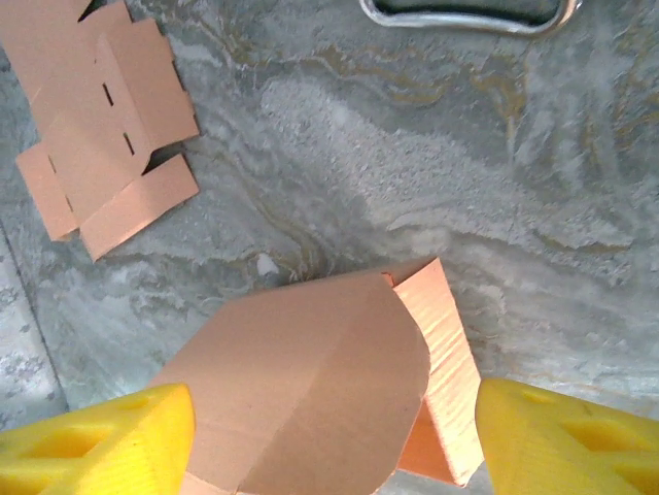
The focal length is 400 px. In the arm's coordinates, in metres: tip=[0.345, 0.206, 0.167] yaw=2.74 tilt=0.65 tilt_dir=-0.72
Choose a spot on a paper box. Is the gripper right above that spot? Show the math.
Paper box: pixel (327, 384)
Where the gripper would land: (501, 256)
Gap right in the image ≈ -0.029 m
Gap up in the image ≈ -0.026 m
Image right, in the arm's axes = (cos(yaw), sin(yaw)) = (cos(2.74), sin(2.74)) = (-0.920, 0.391)
Image up, in the arm's axes = (-sin(yaw), cos(yaw)) = (-0.391, -0.920)
Move = gap right × image right + gap up × image up = -0.029 × (-0.920, 0.391) + (-0.026) × (-0.391, -0.920) = (0.037, 0.013) m
New position = tip + move = (0.345, 0.206) + (0.037, 0.013) = (0.382, 0.219) m
Length of the move = √(0.037² + 0.013²) = 0.039 m
Lined up (within 0.02 m)? 0.039 ≥ 0.02, so no
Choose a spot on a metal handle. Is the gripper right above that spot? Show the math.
Metal handle: pixel (410, 20)
Where the gripper would land: (501, 256)
Gap right in the image ≈ -0.049 m
Gap up in the image ≈ 0.117 m
Image right, in the arm's axes = (cos(yaw), sin(yaw)) = (cos(2.74), sin(2.74)) = (-0.920, 0.391)
Image up, in the arm's axes = (-sin(yaw), cos(yaw)) = (-0.391, -0.920)
Move = gap right × image right + gap up × image up = -0.049 × (-0.920, 0.391) + 0.117 × (-0.391, -0.920) = (-0.001, -0.127) m
New position = tip + move = (0.345, 0.206) + (-0.001, -0.127) = (0.344, 0.079) m
Length of the move = √((-0.001)² + (-0.127)²) = 0.127 m
Lined up (within 0.02 m)? 0.127 ≥ 0.02, so no
